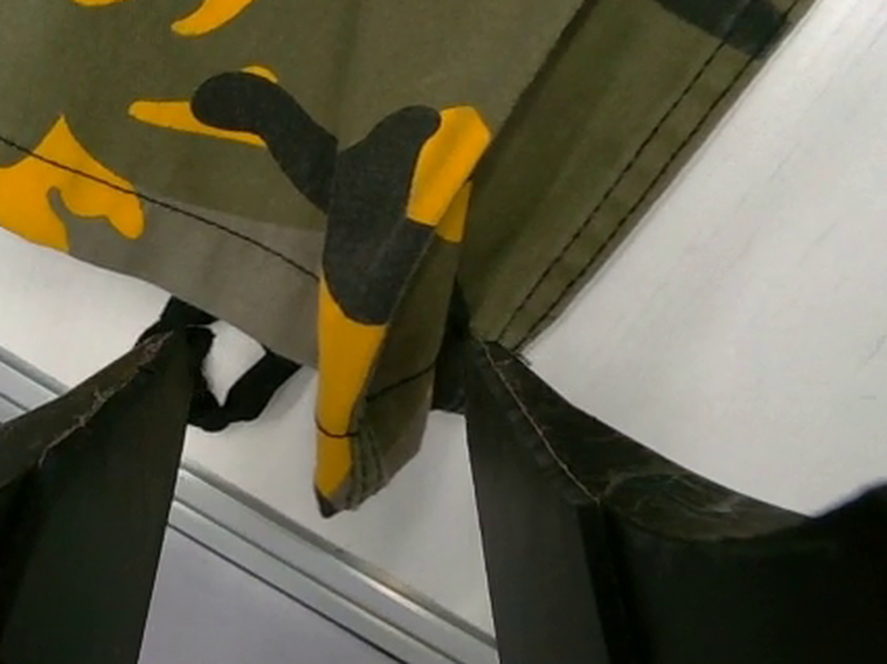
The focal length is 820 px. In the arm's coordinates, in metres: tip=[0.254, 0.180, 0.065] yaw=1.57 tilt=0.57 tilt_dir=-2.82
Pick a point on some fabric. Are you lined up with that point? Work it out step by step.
Fabric: at (334, 50)
Spot straight below the gripper: (340, 328)
Gap right in the image ≈ -0.008 m
Gap up in the image ≈ 0.050 m
Image right, in the arm's axes = (cos(yaw), sin(yaw)) = (cos(1.57), sin(1.57)) = (0.001, 1.000)
Image up, in the arm's axes = (-sin(yaw), cos(yaw)) = (-1.000, 0.001)
Move = gap right × image right + gap up × image up = -0.008 × (0.001, 1.000) + 0.050 × (-1.000, 0.001) = (-0.050, -0.008) m
Goal = tip + move = (0.254, 0.180) + (-0.050, -0.008) = (0.204, 0.172) m
Length of the move = √((-0.050)² + (-0.008)²) = 0.051 m
Lined up (within 0.02 m)? 0.051 ≥ 0.02, so no
